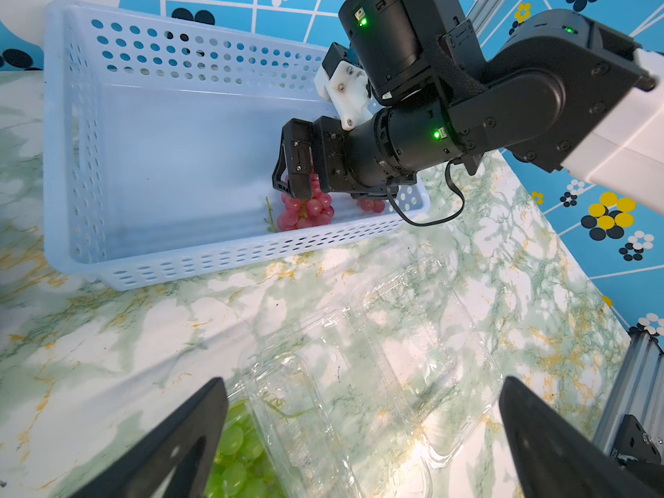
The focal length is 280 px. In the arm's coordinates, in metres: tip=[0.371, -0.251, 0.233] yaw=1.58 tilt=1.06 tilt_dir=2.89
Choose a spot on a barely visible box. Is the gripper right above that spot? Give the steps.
Barely visible box: at (291, 388)
Spot straight below the gripper: (263, 402)
Error right in the picture ≈ 0.025 m
Error up in the picture ≈ 0.012 m
Picture right, in the arm's axes = (cos(yaw), sin(yaw)) = (cos(1.58), sin(1.58)) = (-0.009, 1.000)
Picture up, in the arm's axes = (-sin(yaw), cos(yaw)) = (-1.000, -0.009)
Move = error right · picture right + error up · picture up = 0.025 · (-0.009, 1.000) + 0.012 · (-1.000, -0.009) = (-0.012, 0.025) m
Target = tip + move = (0.371, -0.251) + (-0.012, 0.025) = (0.359, -0.226) m
Distance to move = √((-0.012)² + 0.025²) = 0.028 m
Lined up (within 0.02 m)? 0.028 ≥ 0.02, so no
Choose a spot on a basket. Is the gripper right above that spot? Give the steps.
Basket: at (75, 172)
Spot straight below the gripper: (263, 402)
Error right in the picture ≈ -0.178 m
Error up in the picture ≈ 0.146 m
Picture right, in the arm's axes = (cos(yaw), sin(yaw)) = (cos(1.58), sin(1.58)) = (-0.009, 1.000)
Picture up, in the arm's axes = (-sin(yaw), cos(yaw)) = (-1.000, -0.009)
Move = error right · picture right + error up · picture up = -0.178 · (-0.009, 1.000) + 0.146 · (-1.000, -0.009) = (-0.144, -0.179) m
Target = tip + move = (0.371, -0.251) + (-0.144, -0.179) = (0.227, -0.430) m
Distance to move = √((-0.144)² + (-0.179)²) = 0.230 m
Lined up (within 0.02 m)? 0.230 ≥ 0.02, so no
